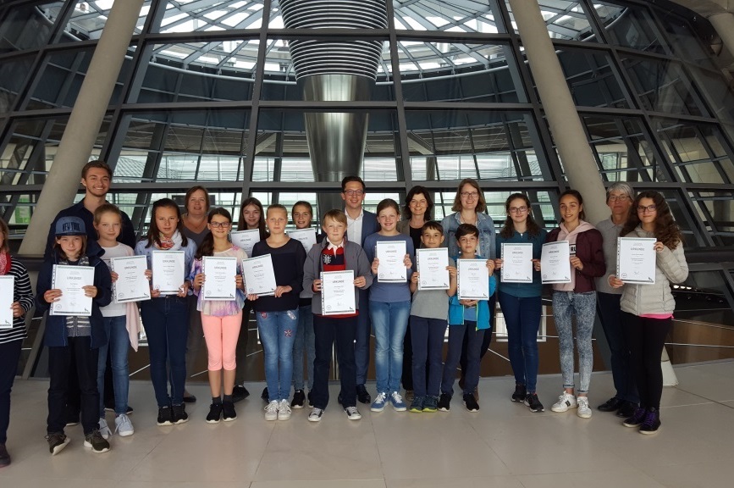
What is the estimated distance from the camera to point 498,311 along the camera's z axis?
11344mm

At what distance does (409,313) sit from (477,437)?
1319 millimetres

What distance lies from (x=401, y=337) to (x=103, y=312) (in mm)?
2671

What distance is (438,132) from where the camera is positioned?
8.30m

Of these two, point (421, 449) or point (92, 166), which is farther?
point (92, 166)

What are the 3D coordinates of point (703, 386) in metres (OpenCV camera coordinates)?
(3.60, 1.52, 6.04)

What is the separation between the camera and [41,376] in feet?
20.7

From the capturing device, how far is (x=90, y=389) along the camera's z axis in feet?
14.9

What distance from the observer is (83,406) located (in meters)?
4.53

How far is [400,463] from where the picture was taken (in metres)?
4.12

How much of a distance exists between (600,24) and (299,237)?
7.17 metres

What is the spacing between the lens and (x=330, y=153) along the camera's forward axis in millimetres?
8391

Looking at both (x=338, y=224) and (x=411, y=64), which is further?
(x=411, y=64)

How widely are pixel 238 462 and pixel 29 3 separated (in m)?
9.88

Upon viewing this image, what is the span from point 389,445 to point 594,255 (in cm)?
259

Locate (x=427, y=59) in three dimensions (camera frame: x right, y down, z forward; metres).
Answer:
(1.12, -3.43, 10.53)

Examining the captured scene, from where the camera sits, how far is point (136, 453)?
438cm

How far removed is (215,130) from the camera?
816 cm

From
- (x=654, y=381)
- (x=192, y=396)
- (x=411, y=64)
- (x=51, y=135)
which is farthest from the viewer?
(x=411, y=64)

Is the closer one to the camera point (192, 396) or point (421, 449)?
point (421, 449)

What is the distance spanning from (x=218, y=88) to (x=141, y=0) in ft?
7.28

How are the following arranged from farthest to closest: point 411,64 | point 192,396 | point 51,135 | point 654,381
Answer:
point 411,64, point 51,135, point 192,396, point 654,381

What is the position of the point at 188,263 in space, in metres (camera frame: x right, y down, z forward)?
(-1.67, 0.18, 5.30)
